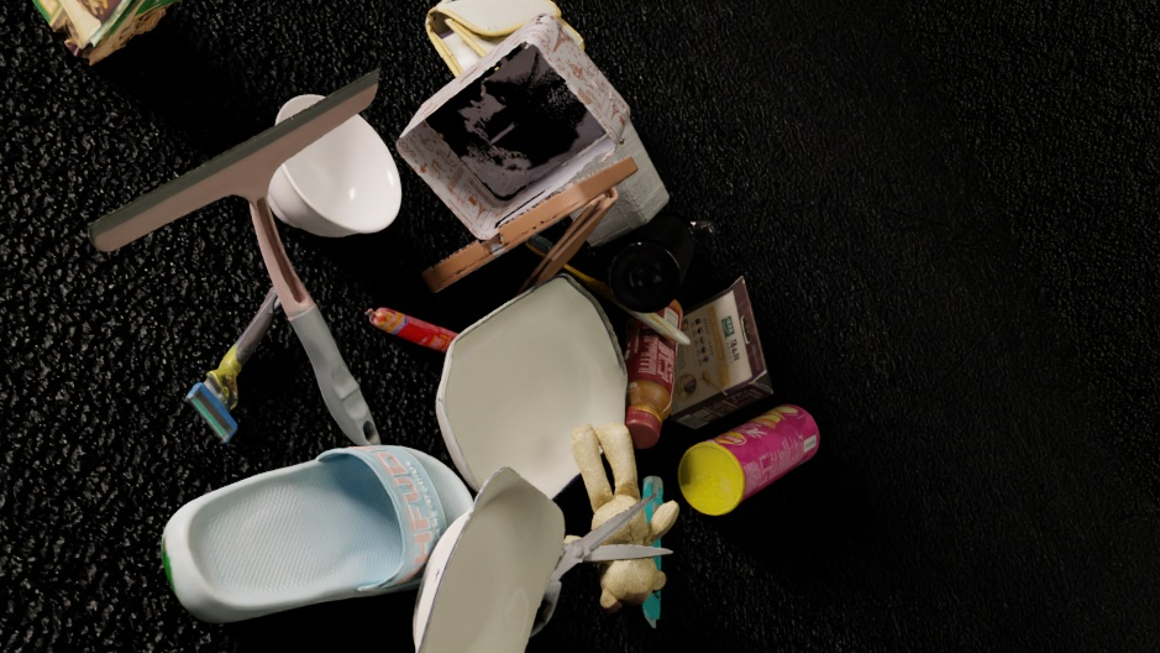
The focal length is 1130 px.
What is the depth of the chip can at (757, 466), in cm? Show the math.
Edge pixels: (682, 494), (817, 425)
Real size across the line of sight ≈ 15.9 cm
Apparent size = √((817 − 682)² + (494 − 425)²) = 152 px
Distance = focal length × real size / apparent size = 1130 × 15.9 / 152 = 118.2 cm
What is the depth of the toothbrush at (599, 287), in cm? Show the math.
Edge pixels: (529, 239), (689, 344)
Real size across the line of sight ≈ 18.6 cm
Apparent size = √((689 − 529)² + (344 − 239)²) = 191 px
Distance = focal length × real size / apparent size = 1130 × 18.6 / 191 = 110.0 cm
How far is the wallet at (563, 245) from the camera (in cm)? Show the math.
Edge pixels: (611, 188), (528, 290)
Real size across the line of sight ≈ 12.0 cm
Apparent size = √((611 − 528)² + (290 − 188)²) = 132 px
Distance = focal length × real size / apparent size = 1130 × 12.0 / 132 = 102.7 cm
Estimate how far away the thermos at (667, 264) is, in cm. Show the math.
Edge pixels: (677, 216), (626, 310)
Real size across the line of sight ≈ 11.0 cm
Apparent size = √((677 − 626)² + (310 − 216)²) = 107 px
Distance = focal length × real size / apparent size = 1130 × 11.0 / 107 = 116.2 cm
